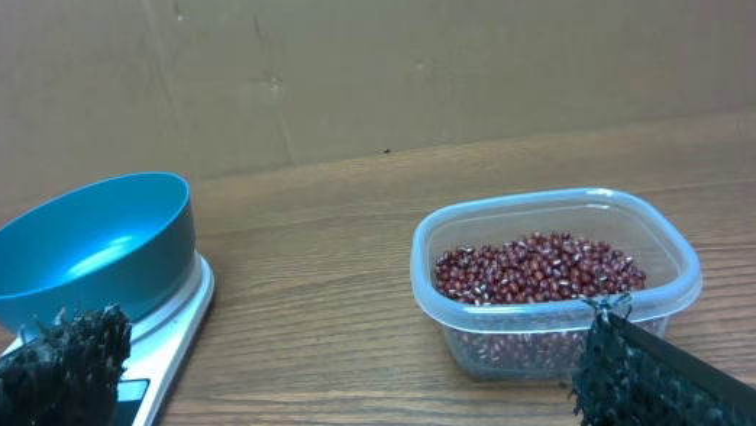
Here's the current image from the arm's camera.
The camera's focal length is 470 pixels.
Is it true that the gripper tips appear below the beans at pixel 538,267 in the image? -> Yes.
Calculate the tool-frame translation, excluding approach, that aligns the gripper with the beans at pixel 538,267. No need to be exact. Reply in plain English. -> The alignment correction needed for the beans at pixel 538,267 in the tool frame is 12 cm to the right and 12 cm down.
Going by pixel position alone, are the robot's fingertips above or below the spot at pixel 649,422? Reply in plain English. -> In the photo, the robot's fingertips are above the spot at pixel 649,422.
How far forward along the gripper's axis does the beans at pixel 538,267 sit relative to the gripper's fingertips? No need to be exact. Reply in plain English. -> The approach-axis offset between the TCP and the beans at pixel 538,267 is 18 cm.
